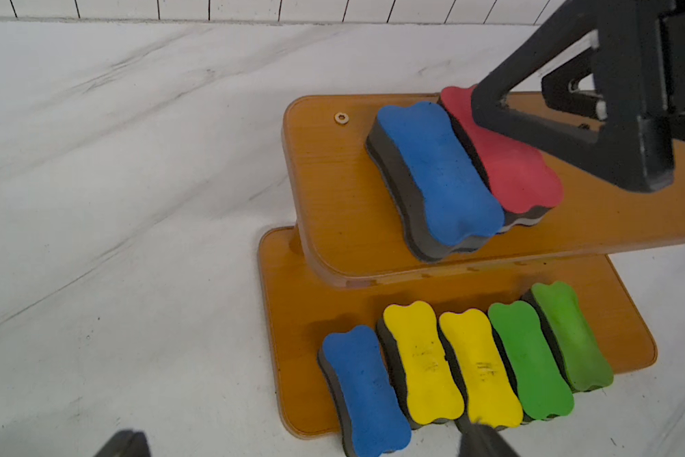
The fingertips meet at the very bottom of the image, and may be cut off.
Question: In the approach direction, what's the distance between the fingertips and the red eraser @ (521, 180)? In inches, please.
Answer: 4.8 in

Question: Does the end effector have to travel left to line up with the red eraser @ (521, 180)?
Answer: no

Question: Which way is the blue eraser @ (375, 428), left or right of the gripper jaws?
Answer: right

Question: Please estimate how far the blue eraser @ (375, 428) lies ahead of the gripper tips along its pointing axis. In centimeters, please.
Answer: 11.5 cm

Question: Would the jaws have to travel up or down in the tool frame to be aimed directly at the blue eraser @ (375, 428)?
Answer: down

